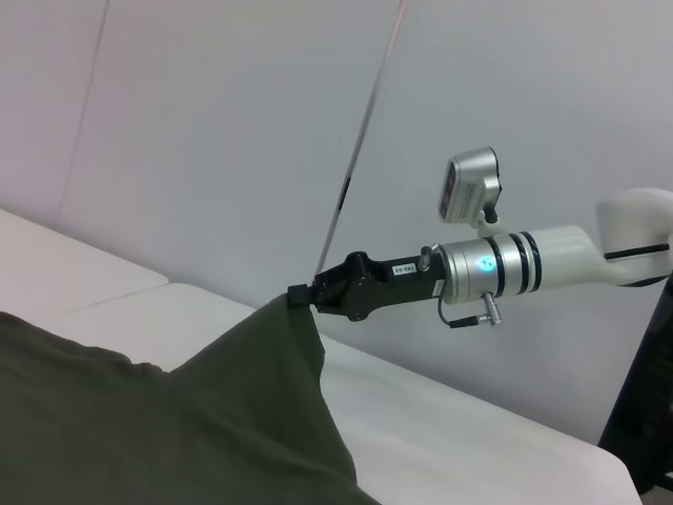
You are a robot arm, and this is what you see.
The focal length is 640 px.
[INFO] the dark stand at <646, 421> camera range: 201.3 cm.
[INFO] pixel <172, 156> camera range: 88.0 cm.
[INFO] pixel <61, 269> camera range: 77.1 cm.
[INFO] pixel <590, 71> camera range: 73.1 cm.
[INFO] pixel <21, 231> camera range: 86.9 cm.
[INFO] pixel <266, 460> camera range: 45.6 cm.
